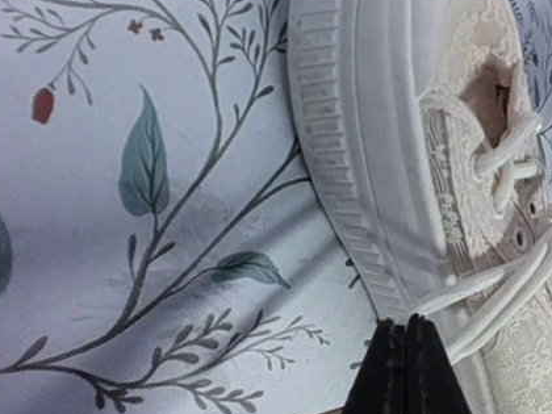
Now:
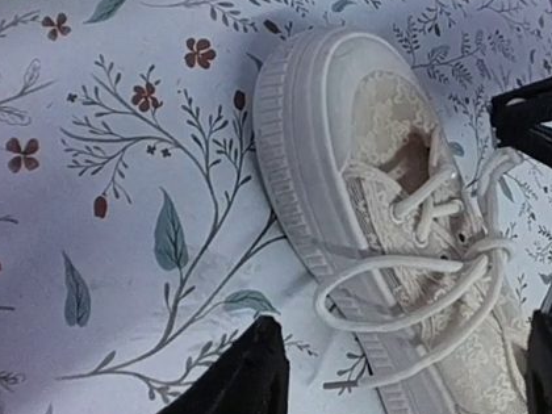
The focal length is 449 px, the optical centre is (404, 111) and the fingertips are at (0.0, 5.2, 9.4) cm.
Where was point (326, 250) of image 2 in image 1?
[372, 208]
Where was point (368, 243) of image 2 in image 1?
[440, 207]
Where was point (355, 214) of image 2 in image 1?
[429, 163]
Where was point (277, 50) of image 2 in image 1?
out of view
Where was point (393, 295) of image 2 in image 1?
[459, 281]
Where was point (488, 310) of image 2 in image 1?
out of view
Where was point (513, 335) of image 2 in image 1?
out of view
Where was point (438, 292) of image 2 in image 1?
[509, 278]
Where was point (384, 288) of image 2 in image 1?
[449, 272]
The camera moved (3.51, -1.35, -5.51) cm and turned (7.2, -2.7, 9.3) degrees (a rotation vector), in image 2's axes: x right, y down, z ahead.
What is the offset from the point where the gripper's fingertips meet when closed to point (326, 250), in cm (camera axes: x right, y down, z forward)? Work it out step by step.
Match in image 1: (372, 208)
Lens distortion: small
Corrected for the turn = (372, 208) rotated by (-7.2, 2.7, -9.3) degrees = (414, 271)
Disparity in x = 414 - 326 = 88 px
Pixels from centre = 414 - 404 = 10 px
Depth = (focal length · move right - pixels from centre · move ahead) / disparity = (449 · 3.51 - 10 · (-5.51)) / 88 = (1575.99 - (-55.1)) / 88 = 1631.09 / 88 = 18.5 cm
Right of the camera ≈ -3.4 cm
Down from the camera ≈ 6.0 cm
From the fingertips = (right, down, depth) - fingertips = (-3.4, 6.0, 18.5) - (0.0, 5.2, 9.4) = (-3.4, 0.8, 9.1) cm
Is that point where the fingertips would close? no
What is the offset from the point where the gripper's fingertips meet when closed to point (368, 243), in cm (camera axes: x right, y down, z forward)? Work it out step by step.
Match in image 1: (440, 207)
Lens distortion: small
Corrected for the turn = (440, 207) rotated by (-7.2, 2.7, -9.3) degrees = (483, 259)
Disparity in x = 483 - 368 = 115 px
Pixels from centre = 483 - 404 = 79 px
Depth = (focal length · move right - pixels from centre · move ahead) / disparity = (449 · 3.51 - 79 · (-5.51)) / 115 = (1575.99 - (-435.29)) / 115 = 2011.28 / 115 = 17.5 cm
Right of the camera ≈ -1.5 cm
Down from the camera ≈ 5.4 cm
From the fingertips = (right, down, depth) - fingertips = (-1.5, 5.4, 17.5) - (0.0, 5.2, 9.4) = (-1.5, 0.2, 8.1) cm
Is that point where the fingertips would close? no
